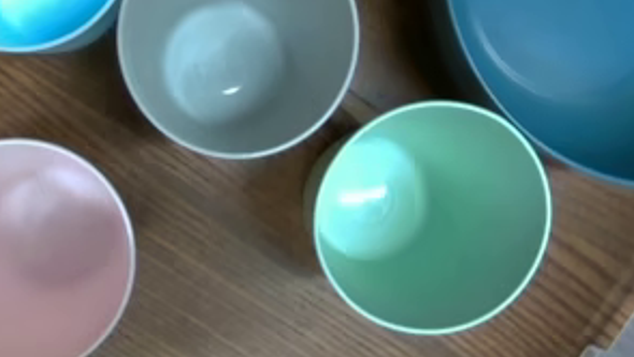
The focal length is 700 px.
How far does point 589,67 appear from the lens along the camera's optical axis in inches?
13.01

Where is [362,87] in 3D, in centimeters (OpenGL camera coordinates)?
(1.9, 4.0, -31.3)

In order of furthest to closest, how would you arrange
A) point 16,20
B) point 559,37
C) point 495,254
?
point 559,37, point 16,20, point 495,254

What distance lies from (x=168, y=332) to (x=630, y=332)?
209 millimetres

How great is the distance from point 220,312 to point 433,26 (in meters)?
0.150

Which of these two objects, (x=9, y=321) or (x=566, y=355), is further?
(x=566, y=355)

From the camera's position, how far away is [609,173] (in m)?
0.267

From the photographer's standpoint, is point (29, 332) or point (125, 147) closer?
point (29, 332)

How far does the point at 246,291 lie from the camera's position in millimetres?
308

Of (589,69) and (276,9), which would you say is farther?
(589,69)

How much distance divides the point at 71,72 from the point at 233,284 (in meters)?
0.116

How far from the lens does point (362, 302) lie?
24.6cm

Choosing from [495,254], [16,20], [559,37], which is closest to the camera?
[495,254]

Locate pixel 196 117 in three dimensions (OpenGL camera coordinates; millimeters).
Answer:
(-52, 26, -297)

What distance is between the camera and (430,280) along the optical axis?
0.276 metres

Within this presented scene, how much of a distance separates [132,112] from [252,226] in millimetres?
72

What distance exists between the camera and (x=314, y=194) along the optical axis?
0.807 ft

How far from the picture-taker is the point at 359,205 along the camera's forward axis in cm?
31.3

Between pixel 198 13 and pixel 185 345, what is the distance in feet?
0.473

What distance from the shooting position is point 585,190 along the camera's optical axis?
0.334 m

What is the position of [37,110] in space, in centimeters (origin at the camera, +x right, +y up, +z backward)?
(-12.0, 2.9, -28.7)

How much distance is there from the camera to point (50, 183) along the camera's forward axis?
11.19 inches

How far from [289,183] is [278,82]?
4.4cm
